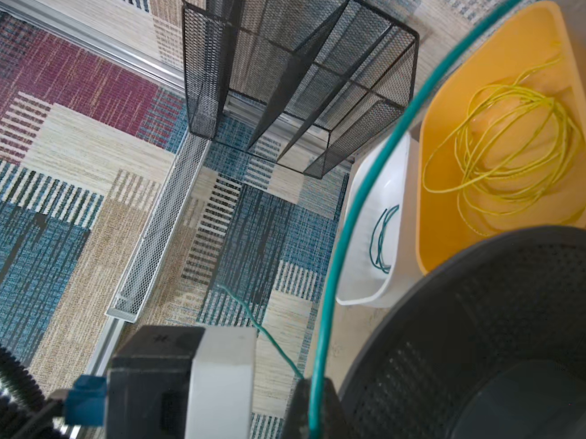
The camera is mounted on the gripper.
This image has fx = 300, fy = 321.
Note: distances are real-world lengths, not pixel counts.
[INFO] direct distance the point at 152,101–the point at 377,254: 0.613 m
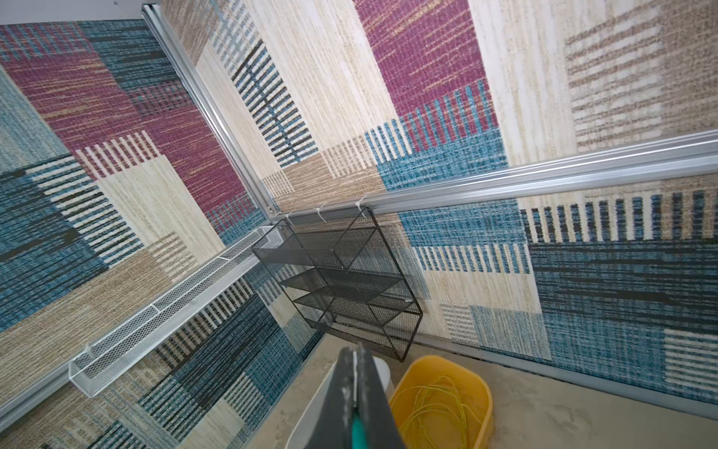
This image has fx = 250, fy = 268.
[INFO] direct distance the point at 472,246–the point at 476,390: 0.245 m
